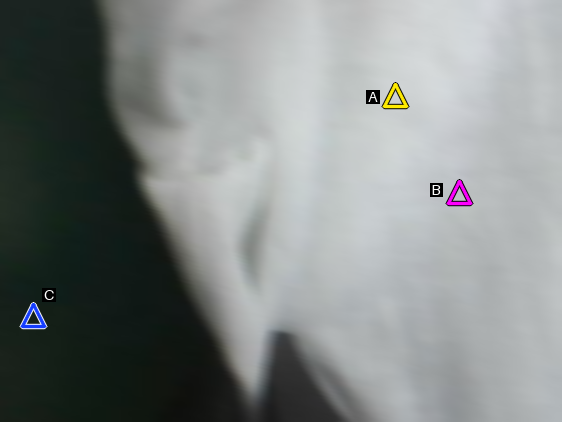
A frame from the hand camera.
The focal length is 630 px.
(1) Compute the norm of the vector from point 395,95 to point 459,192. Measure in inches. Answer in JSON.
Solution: {"result_in": 0.9}
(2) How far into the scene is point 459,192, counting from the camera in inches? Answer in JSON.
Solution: {"result_in": 4.9}
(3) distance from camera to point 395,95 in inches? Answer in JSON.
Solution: {"result_in": 4.7}
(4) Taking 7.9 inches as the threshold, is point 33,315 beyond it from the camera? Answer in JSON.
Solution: {"result": false}
